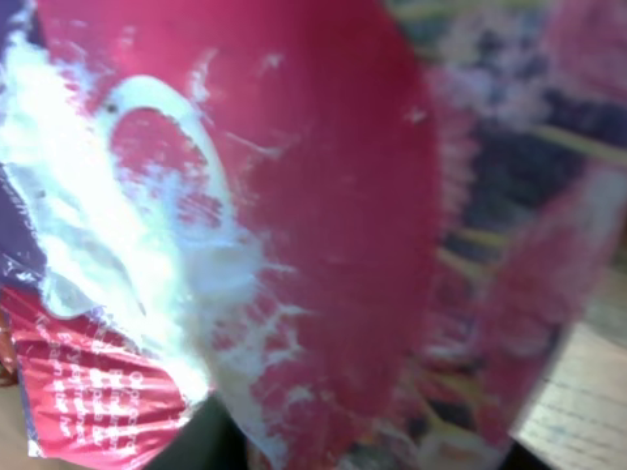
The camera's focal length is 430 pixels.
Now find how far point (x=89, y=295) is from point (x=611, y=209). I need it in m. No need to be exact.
About 0.10 meters.
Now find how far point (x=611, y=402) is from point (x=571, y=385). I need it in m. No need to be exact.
About 0.01 meters.
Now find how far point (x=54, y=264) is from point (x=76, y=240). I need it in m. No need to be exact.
About 0.01 meters.
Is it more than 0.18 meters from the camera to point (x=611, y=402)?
No
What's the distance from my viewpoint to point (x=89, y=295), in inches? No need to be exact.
I'd say 3 inches.
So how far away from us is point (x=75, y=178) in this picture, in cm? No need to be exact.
6 centimeters or so.
